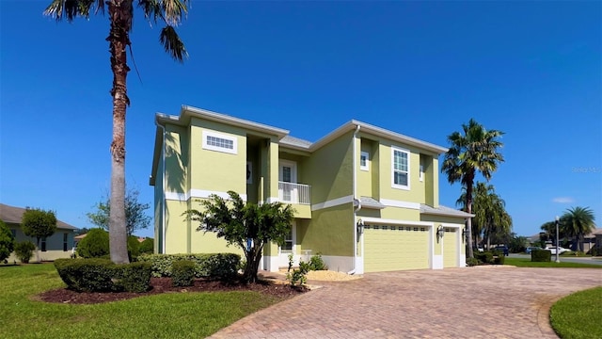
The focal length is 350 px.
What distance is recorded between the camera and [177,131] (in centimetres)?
1580

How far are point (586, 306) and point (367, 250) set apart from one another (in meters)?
8.89

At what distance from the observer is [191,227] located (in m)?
14.4

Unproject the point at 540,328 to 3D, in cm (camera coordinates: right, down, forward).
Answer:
(466, 309, 679)

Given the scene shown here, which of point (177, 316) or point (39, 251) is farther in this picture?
point (39, 251)

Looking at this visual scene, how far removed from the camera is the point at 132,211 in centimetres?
3097

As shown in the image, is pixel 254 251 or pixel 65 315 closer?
pixel 65 315

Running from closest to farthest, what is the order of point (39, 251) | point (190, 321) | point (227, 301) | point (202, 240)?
point (190, 321)
point (227, 301)
point (202, 240)
point (39, 251)

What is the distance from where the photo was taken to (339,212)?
16.8 m

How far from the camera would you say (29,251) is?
77.0 feet

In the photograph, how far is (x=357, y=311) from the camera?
26.8 feet

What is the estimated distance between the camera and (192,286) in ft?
34.4

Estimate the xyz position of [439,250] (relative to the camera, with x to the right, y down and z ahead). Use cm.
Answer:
(784, 454, 1972)

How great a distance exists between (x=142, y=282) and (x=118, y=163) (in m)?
3.75

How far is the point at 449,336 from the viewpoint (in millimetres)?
6234

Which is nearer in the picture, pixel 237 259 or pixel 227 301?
pixel 227 301

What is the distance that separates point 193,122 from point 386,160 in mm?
9540

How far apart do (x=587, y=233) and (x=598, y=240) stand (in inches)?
165

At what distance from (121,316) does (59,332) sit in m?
1.14

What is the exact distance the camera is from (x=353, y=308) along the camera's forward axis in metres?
8.45

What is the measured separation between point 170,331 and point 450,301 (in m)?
7.03

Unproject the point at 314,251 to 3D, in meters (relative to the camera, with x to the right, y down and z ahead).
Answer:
(0.71, 4.27, 18.11)

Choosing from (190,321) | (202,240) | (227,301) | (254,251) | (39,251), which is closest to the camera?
(190,321)
